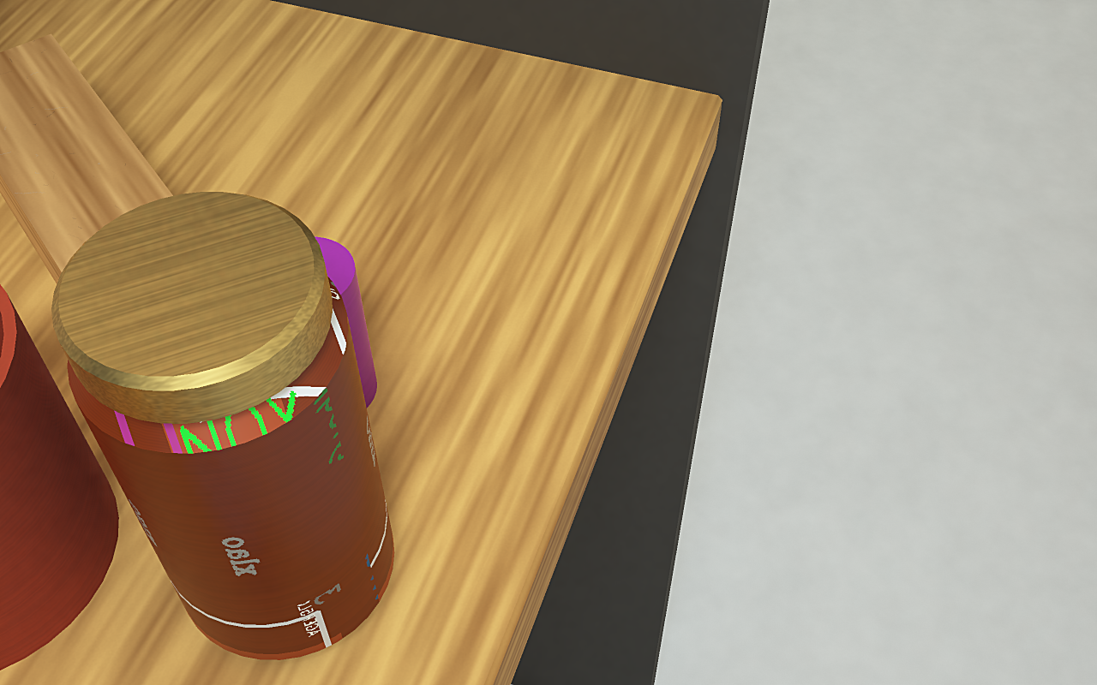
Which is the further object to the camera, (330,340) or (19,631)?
(19,631)

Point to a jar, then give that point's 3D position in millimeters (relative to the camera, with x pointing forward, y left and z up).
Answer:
(232, 416), at (239, 65, -15)

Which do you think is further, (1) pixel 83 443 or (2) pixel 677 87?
(2) pixel 677 87

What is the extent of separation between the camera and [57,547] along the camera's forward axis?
31.0 cm

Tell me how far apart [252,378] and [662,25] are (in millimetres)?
286

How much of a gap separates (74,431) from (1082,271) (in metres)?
1.266

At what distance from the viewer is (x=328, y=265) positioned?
34.0 cm

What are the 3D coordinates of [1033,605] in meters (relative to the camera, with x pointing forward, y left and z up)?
(1.070, -0.446, -0.243)

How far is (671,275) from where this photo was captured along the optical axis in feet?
1.859

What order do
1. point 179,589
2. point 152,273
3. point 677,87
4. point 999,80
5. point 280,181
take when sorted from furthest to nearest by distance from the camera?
point 999,80 > point 677,87 > point 280,181 > point 179,589 > point 152,273

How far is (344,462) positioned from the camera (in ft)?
0.890

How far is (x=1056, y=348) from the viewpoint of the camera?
4.149 feet

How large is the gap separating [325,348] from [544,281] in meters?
0.168

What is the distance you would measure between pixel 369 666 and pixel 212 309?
0.129 meters

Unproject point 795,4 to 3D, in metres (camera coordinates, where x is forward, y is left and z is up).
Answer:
(1.670, -0.355, 0.486)

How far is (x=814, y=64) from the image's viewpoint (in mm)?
1582

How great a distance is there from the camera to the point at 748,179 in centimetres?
143.6

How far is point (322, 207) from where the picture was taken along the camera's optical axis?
43.6 centimetres
